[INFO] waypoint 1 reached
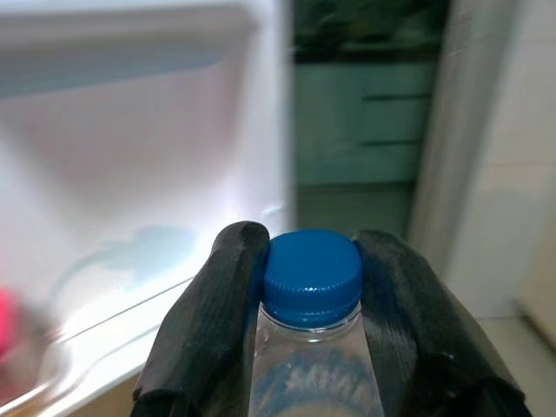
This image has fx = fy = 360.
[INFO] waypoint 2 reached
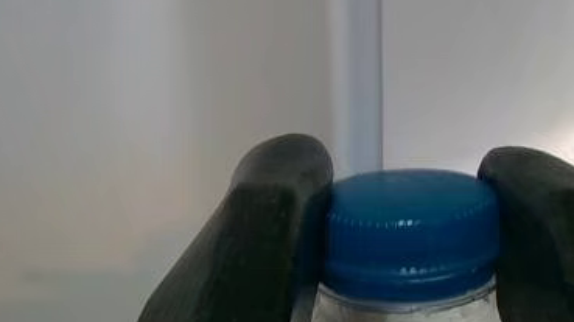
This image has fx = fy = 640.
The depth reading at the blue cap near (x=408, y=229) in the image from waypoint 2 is 85 mm.
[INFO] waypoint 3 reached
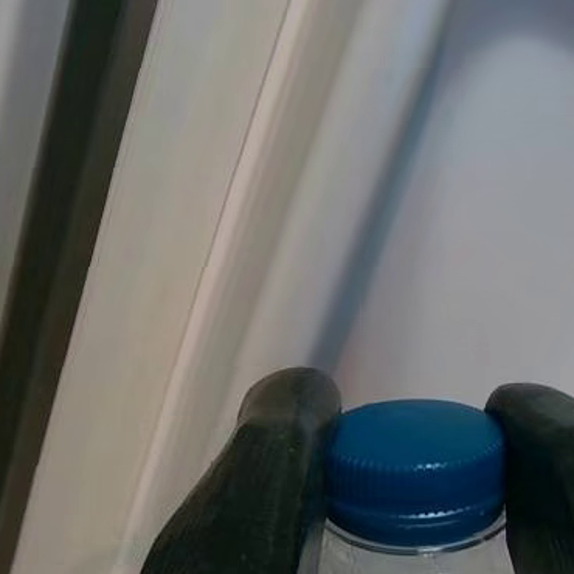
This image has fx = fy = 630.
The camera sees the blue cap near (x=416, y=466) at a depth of 82 mm.
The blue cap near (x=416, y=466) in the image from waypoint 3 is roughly 24 mm across.
